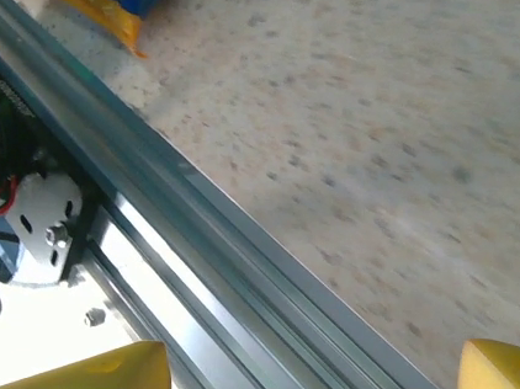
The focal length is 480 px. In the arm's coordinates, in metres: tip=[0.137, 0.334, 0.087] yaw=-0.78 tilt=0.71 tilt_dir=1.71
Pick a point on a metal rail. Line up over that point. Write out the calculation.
Metal rail: at (297, 387)
Where the gripper would land: (442, 284)
Offset right in the picture: about -0.060 m
Offset up in the picture: about -0.051 m
Picture right, in the arm's axes = (cos(yaw), sin(yaw)) = (cos(-0.78), sin(-0.78)) = (0.711, -0.703)
Picture up, in the arm's axes = (-sin(yaw), cos(yaw)) = (0.703, 0.711)
Move = offset right * picture right + offset up * picture up = -0.060 * (0.711, -0.703) + (-0.051) * (0.703, 0.711) = (-0.079, 0.006) m
New position = tip + move = (0.137, 0.334) + (-0.079, 0.006) = (0.058, 0.340) m
Distance to move = sqrt((-0.079)^2 + 0.006^2) = 0.079 m
Already lined up (within 0.02 m)? 0.079 >= 0.02, so no
